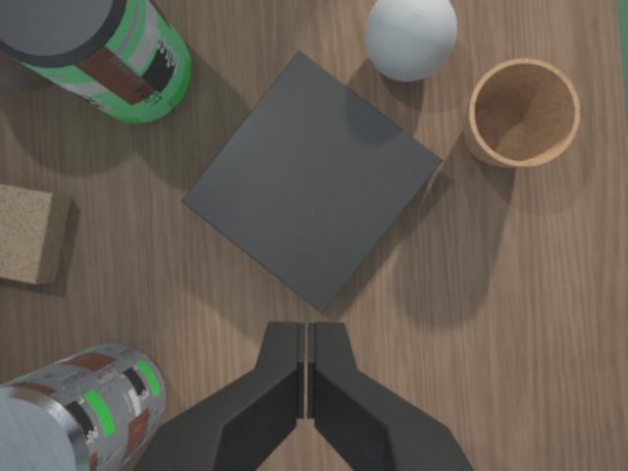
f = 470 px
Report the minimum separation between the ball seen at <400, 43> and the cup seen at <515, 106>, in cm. 2.6 cm
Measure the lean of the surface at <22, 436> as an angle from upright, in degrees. 90 deg
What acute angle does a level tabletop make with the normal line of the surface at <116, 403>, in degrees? 0 deg
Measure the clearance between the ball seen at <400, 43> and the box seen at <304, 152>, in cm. 2.0 cm
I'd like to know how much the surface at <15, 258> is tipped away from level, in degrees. 0 deg
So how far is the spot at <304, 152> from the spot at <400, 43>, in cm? 8.6 cm
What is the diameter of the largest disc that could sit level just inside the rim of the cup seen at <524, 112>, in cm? 5.6 cm
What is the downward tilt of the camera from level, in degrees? 87 deg
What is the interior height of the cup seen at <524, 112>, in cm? 4.8 cm
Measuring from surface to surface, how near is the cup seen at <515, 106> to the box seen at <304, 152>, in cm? 1.8 cm
